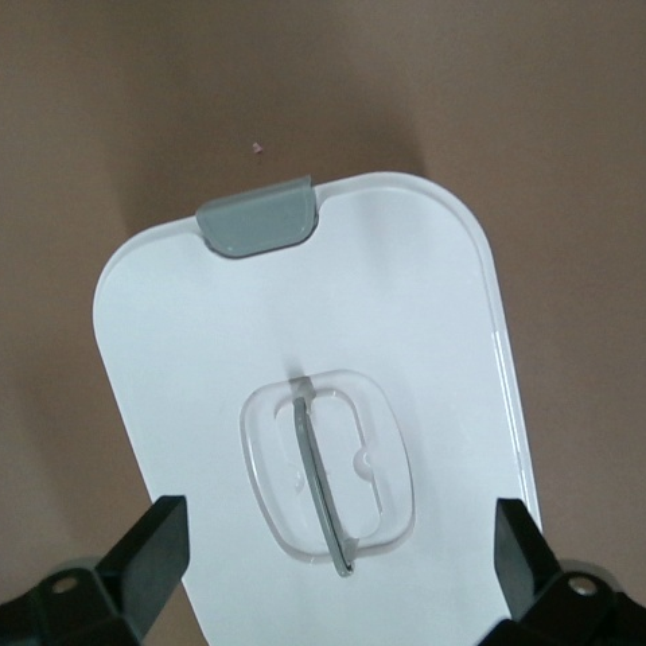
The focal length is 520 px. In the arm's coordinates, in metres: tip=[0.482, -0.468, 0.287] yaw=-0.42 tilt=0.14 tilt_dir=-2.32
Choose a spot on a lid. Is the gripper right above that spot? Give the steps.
Lid: at (384, 310)
Going straight down, the gripper lands at: (367, 383)
Offset right in the image ≈ 0.011 m
Offset up in the image ≈ 0.043 m
Image right, in the arm's axes = (cos(yaw), sin(yaw)) = (cos(-0.42), sin(-0.42)) = (0.913, -0.408)
Image up, in the arm's axes = (-sin(yaw), cos(yaw)) = (0.408, 0.913)
Move = offset right × image right + offset up × image up = 0.011 × (0.913, -0.408) + 0.043 × (0.408, 0.913) = (0.028, 0.035) m
Goal = tip + move = (0.482, -0.468) + (0.028, 0.035) = (0.510, -0.433) m
Distance to move = √(0.028² + 0.035²) = 0.045 m
Lined up (within 0.02 m)? 0.045 ≥ 0.02, so no
